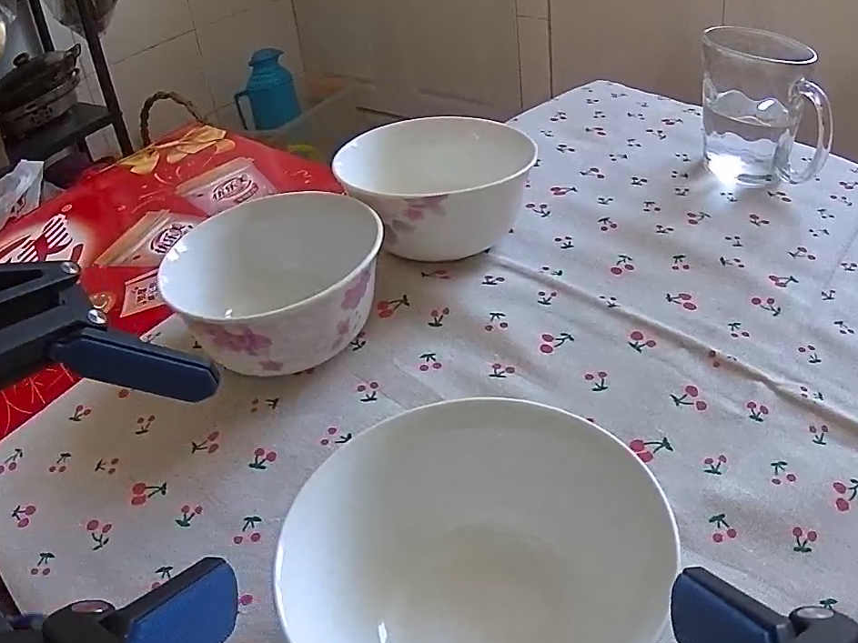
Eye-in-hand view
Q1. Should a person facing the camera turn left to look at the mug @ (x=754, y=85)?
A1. yes

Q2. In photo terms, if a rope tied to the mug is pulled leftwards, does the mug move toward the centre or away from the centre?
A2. toward the centre

